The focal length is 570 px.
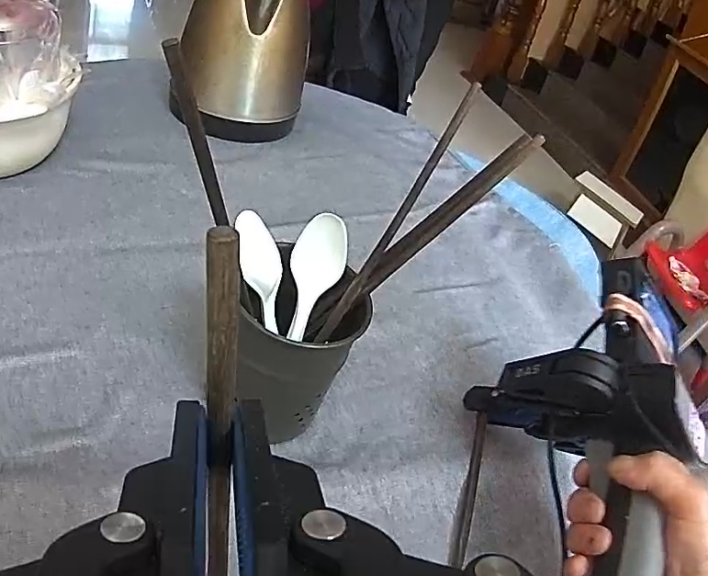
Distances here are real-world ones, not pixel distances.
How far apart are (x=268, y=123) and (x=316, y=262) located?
0.34m

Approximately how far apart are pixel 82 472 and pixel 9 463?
4.3 cm

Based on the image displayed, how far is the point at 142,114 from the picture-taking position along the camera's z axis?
597mm

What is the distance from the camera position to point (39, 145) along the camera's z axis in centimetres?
43.9

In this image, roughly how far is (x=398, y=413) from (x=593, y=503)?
0.16 meters

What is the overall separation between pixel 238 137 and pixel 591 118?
272.4cm

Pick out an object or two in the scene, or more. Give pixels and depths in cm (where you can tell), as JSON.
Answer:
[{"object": "brass kettle", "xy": [252, 35], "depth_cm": 53.8}, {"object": "dark wooden chopstick", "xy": [222, 321]}, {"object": "grey utensil holder", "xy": [302, 376], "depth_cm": 29.9}]

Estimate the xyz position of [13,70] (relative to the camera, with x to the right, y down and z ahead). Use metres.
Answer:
(-0.269, -0.182, 0.375)

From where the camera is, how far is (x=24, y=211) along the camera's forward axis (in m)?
0.42

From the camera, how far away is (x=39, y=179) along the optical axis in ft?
1.48

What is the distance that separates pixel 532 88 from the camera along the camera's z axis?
10.223 ft

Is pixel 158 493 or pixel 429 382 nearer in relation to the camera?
pixel 158 493

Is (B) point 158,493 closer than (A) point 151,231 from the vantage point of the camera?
Yes

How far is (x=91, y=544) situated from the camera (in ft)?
0.23

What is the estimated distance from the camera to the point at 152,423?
323 millimetres

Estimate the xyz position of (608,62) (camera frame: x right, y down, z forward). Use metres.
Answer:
(1.704, -1.366, 3.153)

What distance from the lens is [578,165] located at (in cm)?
257.4
